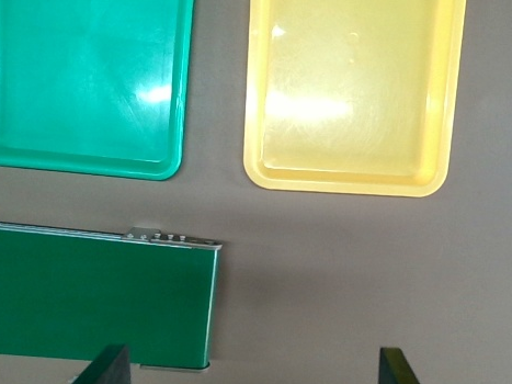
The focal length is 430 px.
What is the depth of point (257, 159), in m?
0.54
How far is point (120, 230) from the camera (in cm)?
55.4
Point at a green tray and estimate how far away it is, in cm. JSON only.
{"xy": [80, 21], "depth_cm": 51.5}
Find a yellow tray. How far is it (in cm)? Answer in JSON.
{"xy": [357, 18], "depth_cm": 54.1}
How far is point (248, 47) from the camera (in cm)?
53.6
